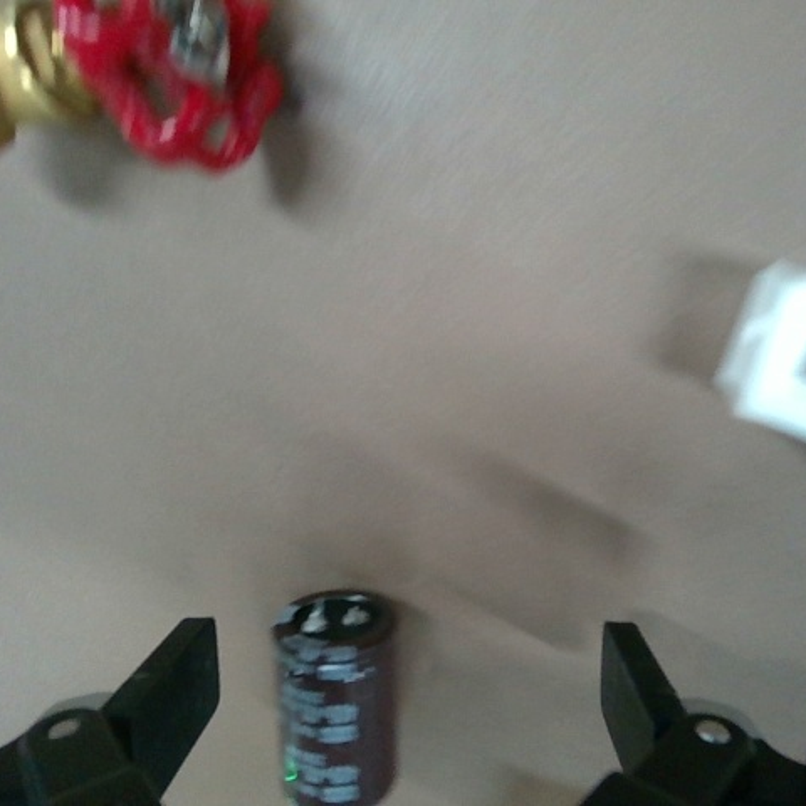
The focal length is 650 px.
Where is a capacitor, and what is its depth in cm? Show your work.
Pixel: (334, 637)
Edge pixels: (279, 697), (395, 697)
Apparent span = 395 - 279 = 116 px
Actual span ≈ 2.8 cm
Distance = focal length · actual span / apparent span = 650 · 2.8 / 116 = 15.7 cm
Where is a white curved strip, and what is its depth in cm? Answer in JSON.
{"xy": [771, 387], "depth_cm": 11.5}
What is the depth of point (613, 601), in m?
0.158
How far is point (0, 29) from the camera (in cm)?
12.3
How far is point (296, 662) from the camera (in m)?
0.151
